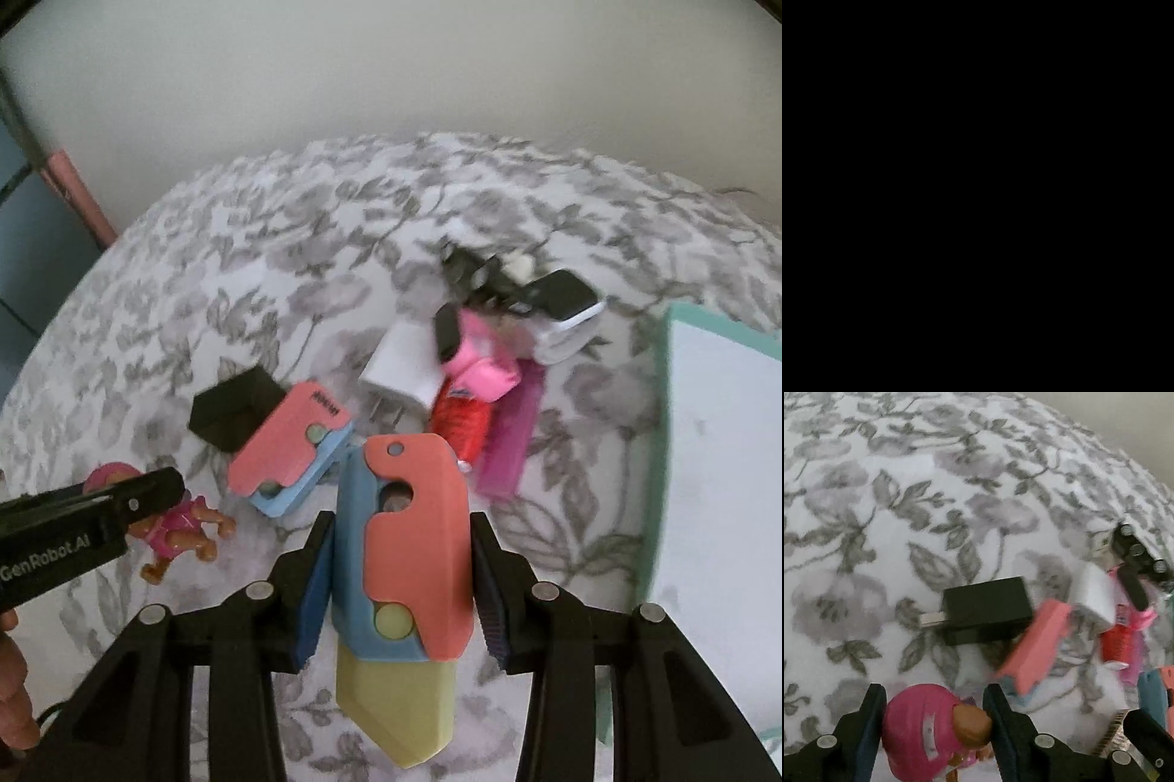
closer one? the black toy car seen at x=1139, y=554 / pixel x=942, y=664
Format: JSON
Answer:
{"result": "pixel x=942, y=664"}
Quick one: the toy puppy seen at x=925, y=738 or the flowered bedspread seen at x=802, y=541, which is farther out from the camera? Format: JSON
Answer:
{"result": "flowered bedspread"}
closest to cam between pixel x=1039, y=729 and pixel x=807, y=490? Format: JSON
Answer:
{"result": "pixel x=1039, y=729"}
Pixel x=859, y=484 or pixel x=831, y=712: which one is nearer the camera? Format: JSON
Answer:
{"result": "pixel x=831, y=712"}
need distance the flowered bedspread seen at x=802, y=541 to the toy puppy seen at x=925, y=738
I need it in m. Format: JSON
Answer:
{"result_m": 0.183}
